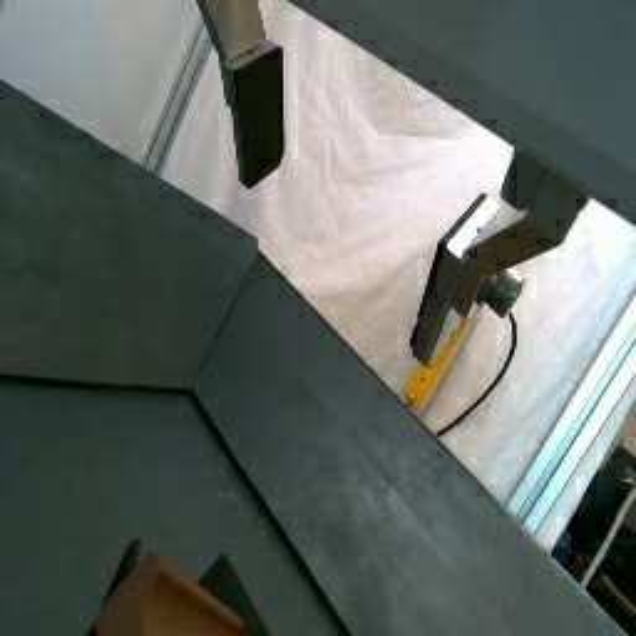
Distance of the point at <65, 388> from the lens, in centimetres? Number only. 38.3
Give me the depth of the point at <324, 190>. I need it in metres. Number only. 0.733
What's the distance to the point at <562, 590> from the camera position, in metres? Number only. 0.400
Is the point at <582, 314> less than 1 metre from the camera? yes
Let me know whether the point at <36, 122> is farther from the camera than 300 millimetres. yes
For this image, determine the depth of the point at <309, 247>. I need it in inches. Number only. 28.2
